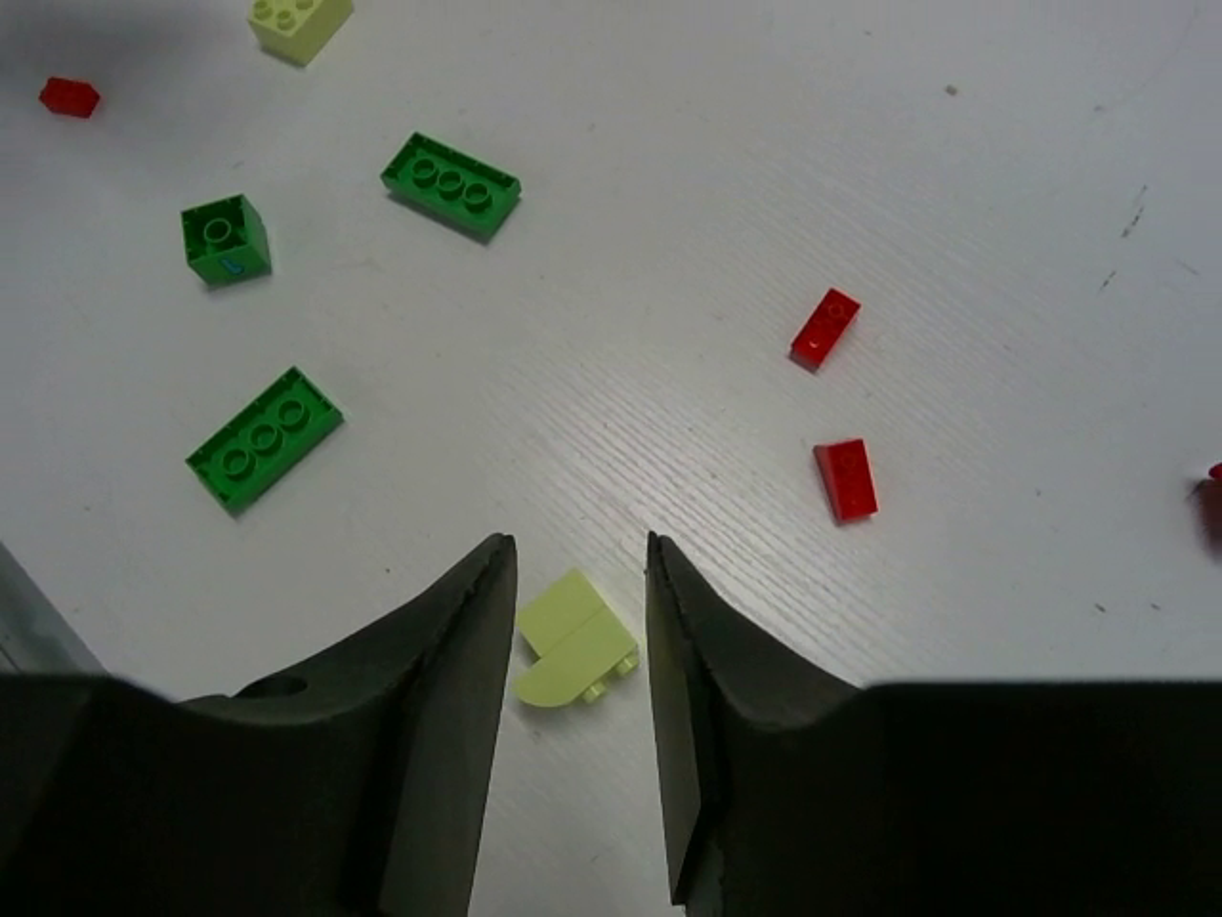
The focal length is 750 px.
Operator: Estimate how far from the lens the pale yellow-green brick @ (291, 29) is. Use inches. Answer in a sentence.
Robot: The distance from the camera to the pale yellow-green brick @ (291, 29) is 15.7 in.
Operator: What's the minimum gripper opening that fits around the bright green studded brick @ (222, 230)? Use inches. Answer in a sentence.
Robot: The span of the bright green studded brick @ (222, 230) from edge to edge is 1.5 in.
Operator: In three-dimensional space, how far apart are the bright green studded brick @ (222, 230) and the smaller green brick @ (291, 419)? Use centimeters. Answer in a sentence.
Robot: The distance from the bright green studded brick @ (222, 230) to the smaller green brick @ (291, 419) is 10.7 cm.
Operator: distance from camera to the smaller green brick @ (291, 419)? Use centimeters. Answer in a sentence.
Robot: The z-distance from the camera to the smaller green brick @ (291, 419) is 34.0 cm.
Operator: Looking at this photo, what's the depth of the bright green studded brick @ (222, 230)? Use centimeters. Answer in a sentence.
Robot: From the viewpoint of this photo, the bright green studded brick @ (222, 230) is 36.3 cm away.
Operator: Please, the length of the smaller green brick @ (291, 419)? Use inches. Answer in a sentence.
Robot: Taking its longest dimension, the smaller green brick @ (291, 419) measures about 2.5 in.
